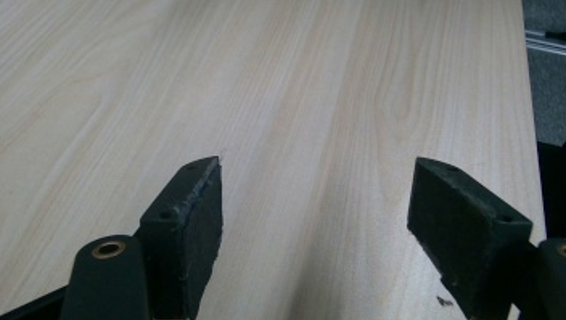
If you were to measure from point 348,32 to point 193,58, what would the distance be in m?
0.097

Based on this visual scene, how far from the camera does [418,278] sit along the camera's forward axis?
0.471 feet

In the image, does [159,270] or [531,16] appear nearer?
[159,270]

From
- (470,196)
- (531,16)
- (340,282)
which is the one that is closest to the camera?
(470,196)

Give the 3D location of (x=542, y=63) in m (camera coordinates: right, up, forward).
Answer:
(0.856, 0.318, 1.133)

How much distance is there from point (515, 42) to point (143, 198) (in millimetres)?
237

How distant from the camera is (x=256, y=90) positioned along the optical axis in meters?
0.195

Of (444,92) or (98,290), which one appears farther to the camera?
(444,92)

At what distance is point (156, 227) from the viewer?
0.224 ft

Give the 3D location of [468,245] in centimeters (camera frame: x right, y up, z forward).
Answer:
(4.1, -1.9, 7.7)

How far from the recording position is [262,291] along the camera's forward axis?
0.141 m

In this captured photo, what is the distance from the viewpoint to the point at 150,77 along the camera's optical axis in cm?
19.9

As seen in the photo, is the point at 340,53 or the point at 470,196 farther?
the point at 340,53

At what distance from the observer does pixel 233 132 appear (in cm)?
18.1

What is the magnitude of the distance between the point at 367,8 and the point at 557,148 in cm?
26.0

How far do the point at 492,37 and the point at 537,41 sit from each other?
126.3 cm

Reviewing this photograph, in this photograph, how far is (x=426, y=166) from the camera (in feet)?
0.310

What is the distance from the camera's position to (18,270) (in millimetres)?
144

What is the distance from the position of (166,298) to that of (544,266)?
73 mm

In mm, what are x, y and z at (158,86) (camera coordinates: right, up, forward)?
(-70, 42, 196)

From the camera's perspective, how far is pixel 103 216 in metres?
0.157

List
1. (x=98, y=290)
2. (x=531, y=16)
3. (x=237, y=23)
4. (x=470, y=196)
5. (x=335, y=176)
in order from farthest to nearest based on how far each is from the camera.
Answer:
1. (x=531, y=16)
2. (x=237, y=23)
3. (x=335, y=176)
4. (x=470, y=196)
5. (x=98, y=290)

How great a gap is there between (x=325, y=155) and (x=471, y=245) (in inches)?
4.04
